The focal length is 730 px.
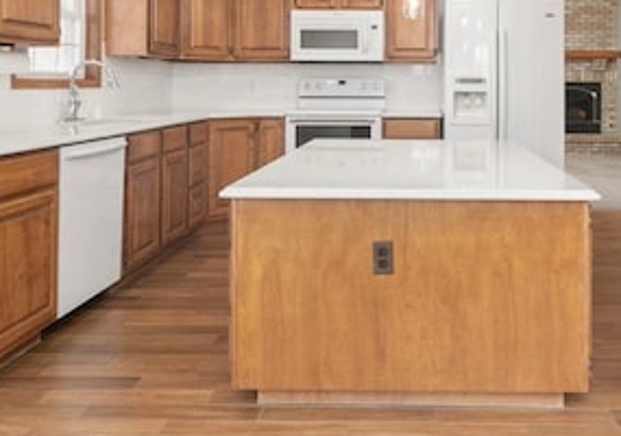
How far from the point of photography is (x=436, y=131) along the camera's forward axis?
5.67 metres

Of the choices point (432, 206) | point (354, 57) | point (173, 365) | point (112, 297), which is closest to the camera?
point (432, 206)

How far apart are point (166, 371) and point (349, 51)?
11.1 ft

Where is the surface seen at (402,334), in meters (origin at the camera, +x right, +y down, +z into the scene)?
(0.31, 0.38, 2.51)

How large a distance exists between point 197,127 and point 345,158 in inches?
101

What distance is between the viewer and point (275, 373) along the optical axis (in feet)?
8.56

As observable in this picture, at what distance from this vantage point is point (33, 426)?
265cm

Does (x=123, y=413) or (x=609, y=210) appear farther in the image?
(x=609, y=210)

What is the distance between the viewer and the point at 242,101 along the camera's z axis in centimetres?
643

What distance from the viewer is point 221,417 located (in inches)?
103

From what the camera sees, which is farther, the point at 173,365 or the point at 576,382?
the point at 173,365

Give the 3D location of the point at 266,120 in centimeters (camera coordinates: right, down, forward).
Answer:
(-33, -77, 582)

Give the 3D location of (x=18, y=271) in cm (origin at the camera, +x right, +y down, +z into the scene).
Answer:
(-113, 19, 311)

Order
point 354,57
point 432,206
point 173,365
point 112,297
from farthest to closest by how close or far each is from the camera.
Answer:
point 354,57, point 112,297, point 173,365, point 432,206

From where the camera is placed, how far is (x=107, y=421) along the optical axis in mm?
2651

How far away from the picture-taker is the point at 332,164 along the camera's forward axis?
2799mm

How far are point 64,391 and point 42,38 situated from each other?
5.63ft

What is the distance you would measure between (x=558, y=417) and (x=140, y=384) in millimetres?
1522

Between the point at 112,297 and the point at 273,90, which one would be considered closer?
the point at 112,297

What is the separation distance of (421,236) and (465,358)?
0.44 meters

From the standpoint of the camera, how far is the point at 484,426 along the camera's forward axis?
243 cm

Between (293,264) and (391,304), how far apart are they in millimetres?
351

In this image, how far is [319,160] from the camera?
2942 millimetres
